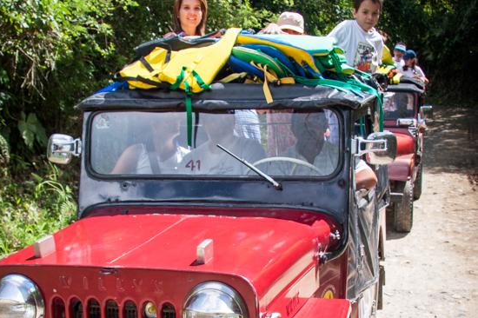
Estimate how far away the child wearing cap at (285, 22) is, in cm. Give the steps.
Endpoints: (260, 30), (304, 31)
Actual span ≈ 37.6 cm
Span in the image = √((304 - 260)² + (31 - 30)²) = 44 px
Focal length ≈ 680 px
Distance = focal length · actual span / span in the image = 680 · 37.6 / 44 = 581.1 cm
